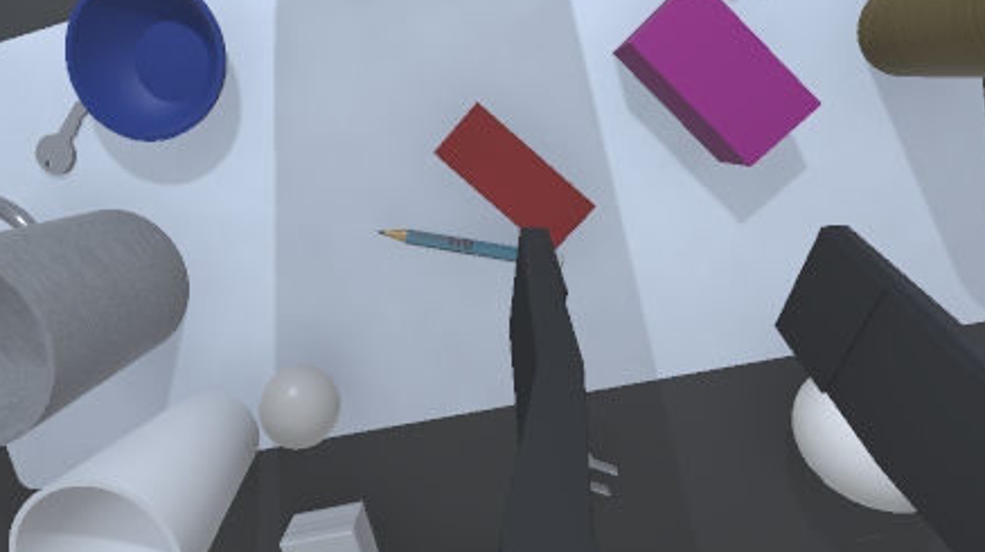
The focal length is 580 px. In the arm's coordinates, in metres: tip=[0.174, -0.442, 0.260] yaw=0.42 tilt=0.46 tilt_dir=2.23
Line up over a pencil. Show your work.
Pencil: at (456, 244)
Going straight down, the gripper lands at: (557, 185)
Offset right in the picture: about -0.049 m
Offset up in the picture: about -0.032 m
Picture right, in the arm's axes = (cos(yaw), sin(yaw)) = (cos(0.42), sin(0.42)) = (0.913, 0.408)
Picture up, in the arm's axes = (-sin(yaw), cos(yaw)) = (-0.408, 0.913)
Move = offset right * picture right + offset up * picture up = -0.049 * (0.913, 0.408) + (-0.032) * (-0.408, 0.913) = (-0.032, -0.049) m
New position = tip + move = (0.174, -0.442) + (-0.032, -0.049) = (0.142, -0.491) m
Distance to move = sqrt((-0.032)^2 + (-0.049)^2) = 0.059 m
Lined up to begin with (within 0.02 m)? 0.059 >= 0.02, so no
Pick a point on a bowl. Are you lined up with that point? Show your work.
Bowl: at (145, 55)
Going straight down, the gripper lands at: (557, 185)
Offset right in the picture: about -0.214 m
Offset up in the picture: about 0.066 m
Picture right, in the arm's axes = (cos(yaw), sin(yaw)) = (cos(0.42), sin(0.42)) = (0.913, 0.408)
Picture up, in the arm's axes = (-sin(yaw), cos(yaw)) = (-0.408, 0.913)
Move = offset right * picture right + offset up * picture up = -0.214 * (0.913, 0.408) + 0.066 * (-0.408, 0.913) = (-0.222, -0.027) m
New position = tip + move = (0.174, -0.442) + (-0.222, -0.027) = (-0.048, -0.469) m
Distance to move = sqrt((-0.222)^2 + (-0.027)^2) = 0.224 m
Lined up (within 0.02 m)? 0.224 >= 0.02, so no
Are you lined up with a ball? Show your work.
Ball: at (298, 406)
Going straight down, the gripper lands at: (557, 185)
Offset right in the picture: about -0.125 m
Offset up in the picture: about -0.109 m
Picture right, in the arm's axes = (cos(yaw), sin(yaw)) = (cos(0.42), sin(0.42)) = (0.913, 0.408)
Picture up, in the arm's axes = (-sin(yaw), cos(yaw)) = (-0.408, 0.913)
Move = offset right * picture right + offset up * picture up = -0.125 * (0.913, 0.408) + (-0.109) * (-0.408, 0.913) = (-0.070, -0.151) m
New position = tip + move = (0.174, -0.442) + (-0.070, -0.151) = (0.104, -0.593) m
Distance to move = sqrt((-0.070)^2 + (-0.151)^2) = 0.166 m
Lined up (within 0.02 m)? 0.166 >= 0.02, so no
